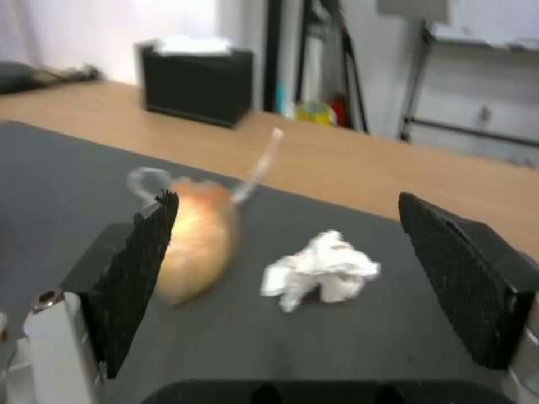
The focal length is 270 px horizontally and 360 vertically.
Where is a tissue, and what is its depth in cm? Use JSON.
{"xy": [323, 269], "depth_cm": 22.2}
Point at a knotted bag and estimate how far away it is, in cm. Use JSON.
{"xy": [196, 236], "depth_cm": 22.0}
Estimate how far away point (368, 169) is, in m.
0.425
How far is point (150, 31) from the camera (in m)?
0.628
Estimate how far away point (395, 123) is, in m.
2.675
